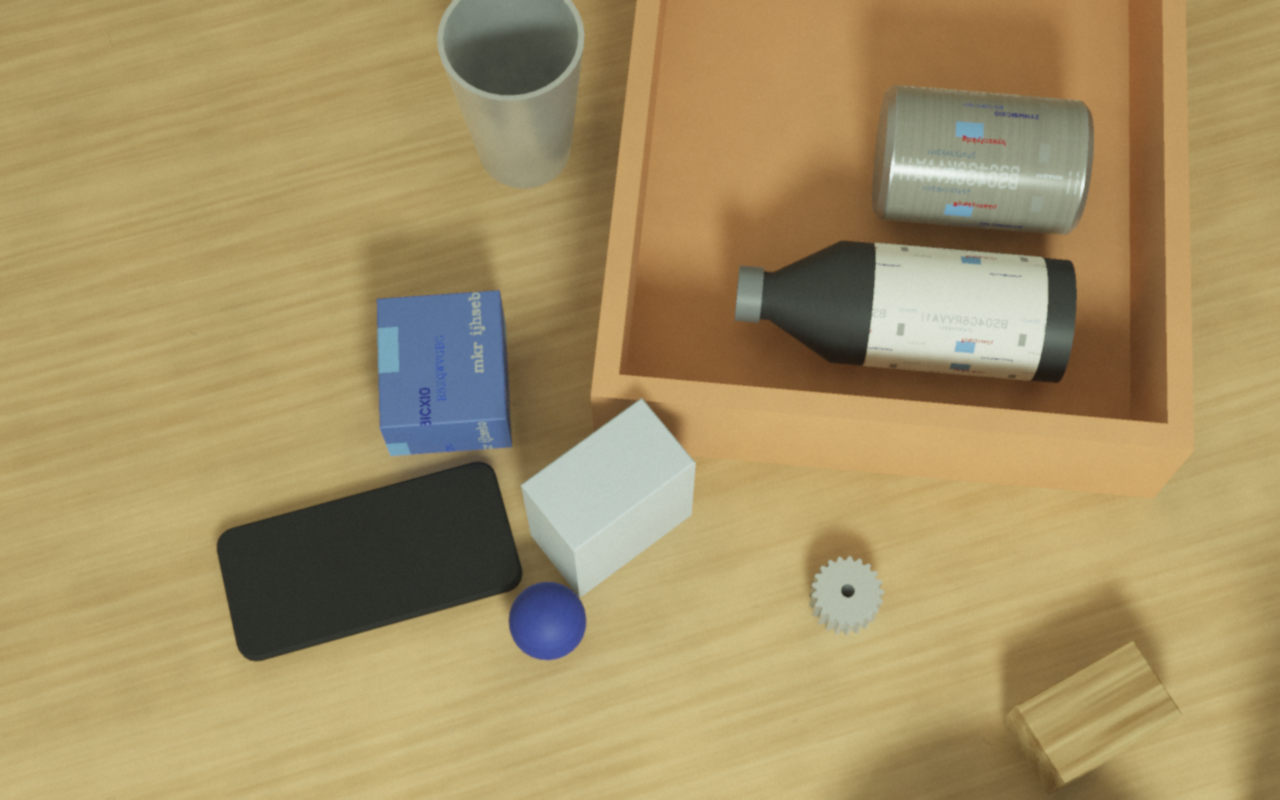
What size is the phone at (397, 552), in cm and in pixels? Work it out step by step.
True size ≈ 15.1 cm
Endpoints: (227, 599), (508, 522)
Apparent size = √((508 - 227)² + (599 - 522)²) = 291 px
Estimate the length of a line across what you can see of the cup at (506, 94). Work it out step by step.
True size ≈ 6.5 cm
Endpoints: (455, 94), (577, 94)
Apparent size = 577 - 455 = 122 px
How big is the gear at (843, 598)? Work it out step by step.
True size ≈ 3.9 cm
Endpoints: (828, 630), (861, 563)
Apparent size = √((861 - 828)² + (630 - 563)²) = 75 px
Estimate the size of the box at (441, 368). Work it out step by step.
True size ≈ 8.3 cm
Endpoints: (437, 294), (447, 451)
Apparent size = √((447 - 437)² + (451 - 294)²) = 157 px
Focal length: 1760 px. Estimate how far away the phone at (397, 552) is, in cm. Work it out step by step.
Depth = focal length · true size / apparent size = 1760 · 15.1 / 291 = 91.3 cm
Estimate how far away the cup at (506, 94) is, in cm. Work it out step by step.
Depth = focal length · true size / apparent size = 1760 · 6.5 / 122 = 93.8 cm
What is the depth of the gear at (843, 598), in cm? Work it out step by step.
Depth = focal length · true size / apparent size = 1760 · 3.9 / 75 = 91.5 cm
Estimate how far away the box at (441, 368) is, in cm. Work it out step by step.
Depth = focal length · true size / apparent size = 1760 · 8.3 / 157 = 93.0 cm
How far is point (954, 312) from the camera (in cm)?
91.0
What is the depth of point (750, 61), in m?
1.039
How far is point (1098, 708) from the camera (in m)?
0.862
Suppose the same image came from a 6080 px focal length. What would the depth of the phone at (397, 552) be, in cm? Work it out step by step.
Depth = focal length · true size / apparent size = 6080 · 15.1 / 291 = 315.5 cm
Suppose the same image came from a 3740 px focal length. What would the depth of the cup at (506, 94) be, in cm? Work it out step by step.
Depth = focal length · true size / apparent size = 3740 · 6.5 / 122 = 199.3 cm
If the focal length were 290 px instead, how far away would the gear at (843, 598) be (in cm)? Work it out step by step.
Depth = focal length · true size / apparent size = 290 · 3.9 / 75 = 15.1 cm
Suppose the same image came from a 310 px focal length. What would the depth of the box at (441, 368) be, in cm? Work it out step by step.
Depth = focal length · true size / apparent size = 310 · 8.3 / 157 = 16.4 cm
